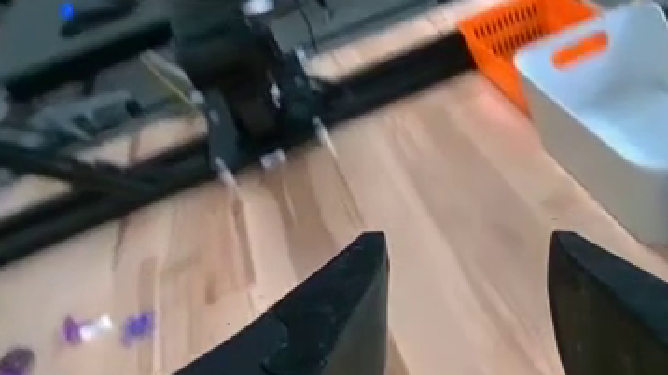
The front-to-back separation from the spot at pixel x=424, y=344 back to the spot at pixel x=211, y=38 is 0.167 m.
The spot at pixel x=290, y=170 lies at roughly 0.623 m from the camera.
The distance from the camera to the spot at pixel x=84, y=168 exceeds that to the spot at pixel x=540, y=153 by 0.125 m.
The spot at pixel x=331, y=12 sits 3.249 m from the camera.
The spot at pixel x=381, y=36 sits 0.775 m from the camera.
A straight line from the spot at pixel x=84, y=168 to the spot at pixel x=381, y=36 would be 0.381 m long.
